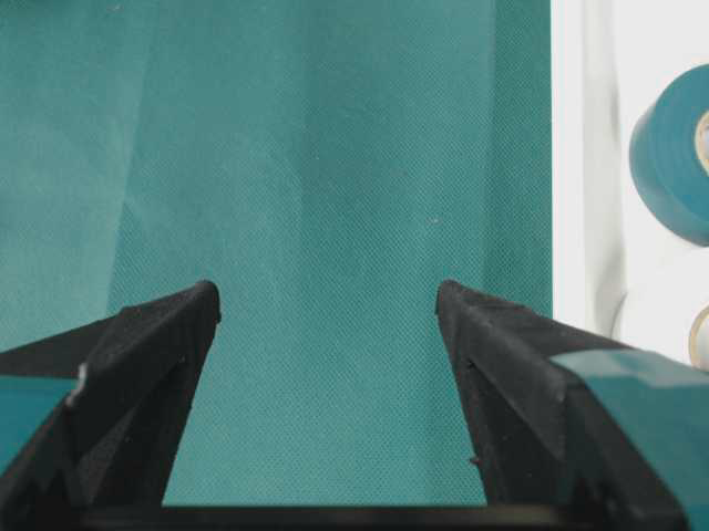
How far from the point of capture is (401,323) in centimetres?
26.8

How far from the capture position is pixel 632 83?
29.9 centimetres

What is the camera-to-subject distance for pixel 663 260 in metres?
0.280

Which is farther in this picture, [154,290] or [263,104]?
[263,104]

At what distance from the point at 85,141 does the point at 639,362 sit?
23.9 cm

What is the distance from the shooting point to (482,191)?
0.284 meters

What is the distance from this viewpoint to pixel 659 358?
0.099 metres

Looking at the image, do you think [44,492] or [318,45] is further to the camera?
[318,45]

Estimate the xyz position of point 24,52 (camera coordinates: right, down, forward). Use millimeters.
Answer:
(-130, -89, 287)

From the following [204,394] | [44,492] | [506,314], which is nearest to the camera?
[44,492]

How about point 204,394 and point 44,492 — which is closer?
point 44,492

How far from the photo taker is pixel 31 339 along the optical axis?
0.845 feet

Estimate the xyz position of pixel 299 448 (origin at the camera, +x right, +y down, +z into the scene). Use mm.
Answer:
(-18, 61, 254)

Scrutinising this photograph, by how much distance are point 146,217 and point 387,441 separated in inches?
4.82

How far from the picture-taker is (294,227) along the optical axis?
0.903 feet

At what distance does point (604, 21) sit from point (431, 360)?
0.165 m

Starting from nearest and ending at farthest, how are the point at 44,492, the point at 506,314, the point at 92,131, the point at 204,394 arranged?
the point at 44,492, the point at 506,314, the point at 204,394, the point at 92,131

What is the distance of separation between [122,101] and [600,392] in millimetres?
245

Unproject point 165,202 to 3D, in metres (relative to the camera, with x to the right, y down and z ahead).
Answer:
(-0.070, -0.028, 0.274)

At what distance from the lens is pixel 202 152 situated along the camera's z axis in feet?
0.921

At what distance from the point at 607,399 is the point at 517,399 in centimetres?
2.0

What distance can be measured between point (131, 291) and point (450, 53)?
0.160 m

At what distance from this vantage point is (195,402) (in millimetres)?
256
